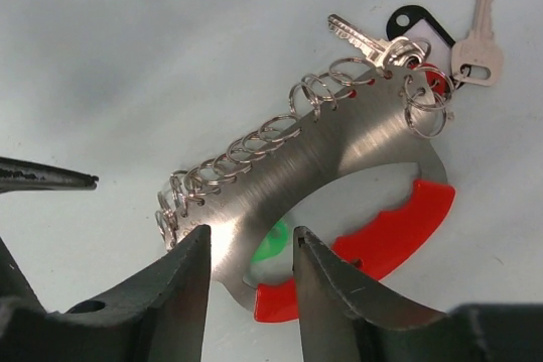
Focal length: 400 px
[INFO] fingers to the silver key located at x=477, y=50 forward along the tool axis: 8.8 cm
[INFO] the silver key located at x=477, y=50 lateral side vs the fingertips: right
